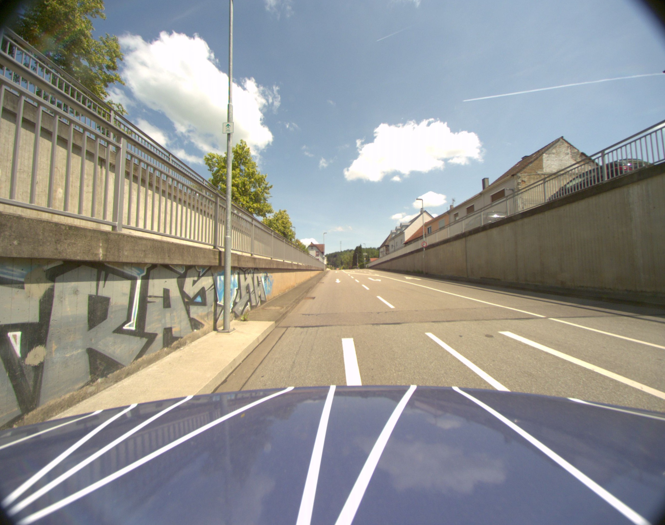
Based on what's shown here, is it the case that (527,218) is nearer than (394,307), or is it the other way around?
(394,307)

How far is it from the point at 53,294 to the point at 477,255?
1927 centimetres

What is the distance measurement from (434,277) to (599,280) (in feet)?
40.7

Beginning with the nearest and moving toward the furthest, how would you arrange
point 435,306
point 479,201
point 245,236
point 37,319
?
point 37,319
point 245,236
point 435,306
point 479,201

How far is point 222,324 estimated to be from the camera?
5533 millimetres

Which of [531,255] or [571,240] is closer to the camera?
[571,240]

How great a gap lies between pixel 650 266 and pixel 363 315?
9.21m

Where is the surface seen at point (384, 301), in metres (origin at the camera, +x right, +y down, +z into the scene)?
(2.24, 1.69, 10.30)

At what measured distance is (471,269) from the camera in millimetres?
17429

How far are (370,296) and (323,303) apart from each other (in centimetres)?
274

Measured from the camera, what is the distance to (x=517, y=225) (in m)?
13.0

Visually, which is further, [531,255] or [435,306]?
[531,255]

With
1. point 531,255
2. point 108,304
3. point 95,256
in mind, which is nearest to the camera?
point 95,256

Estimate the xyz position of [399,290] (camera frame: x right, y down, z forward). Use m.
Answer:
(3.82, 1.62, 13.59)

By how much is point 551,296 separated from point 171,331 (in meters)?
13.0

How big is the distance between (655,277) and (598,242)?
79.4 inches

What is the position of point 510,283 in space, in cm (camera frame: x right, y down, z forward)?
(1011, 119, 1346)

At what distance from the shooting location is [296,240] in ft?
199

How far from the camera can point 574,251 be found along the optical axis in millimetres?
9893

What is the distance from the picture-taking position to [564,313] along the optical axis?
681 centimetres

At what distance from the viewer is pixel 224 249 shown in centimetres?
498

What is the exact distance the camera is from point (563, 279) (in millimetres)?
10373

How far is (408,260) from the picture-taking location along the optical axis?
3240 cm
